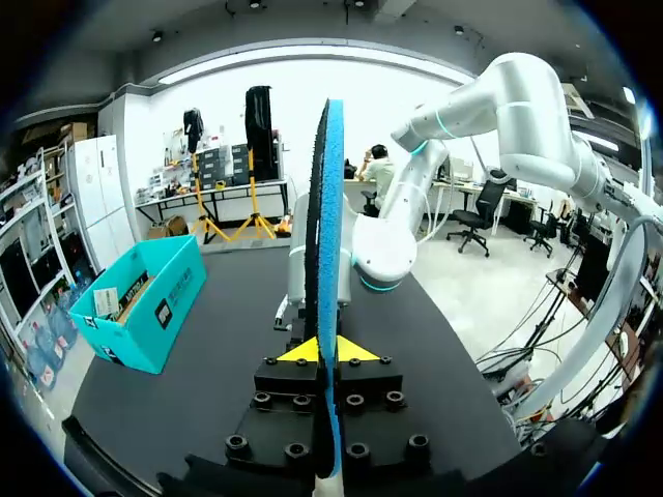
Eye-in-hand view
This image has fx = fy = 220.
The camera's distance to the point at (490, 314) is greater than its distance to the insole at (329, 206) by 1.4 m.
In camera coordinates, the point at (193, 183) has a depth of 2.4 m.
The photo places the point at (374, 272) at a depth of 0.3 m.
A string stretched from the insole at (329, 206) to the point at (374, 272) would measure 0.3 m.
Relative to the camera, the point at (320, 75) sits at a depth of 2.2 m.
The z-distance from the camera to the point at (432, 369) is 0.4 m.
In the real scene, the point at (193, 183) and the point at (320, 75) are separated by 2.3 m, point to point.
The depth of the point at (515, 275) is 1.9 m.
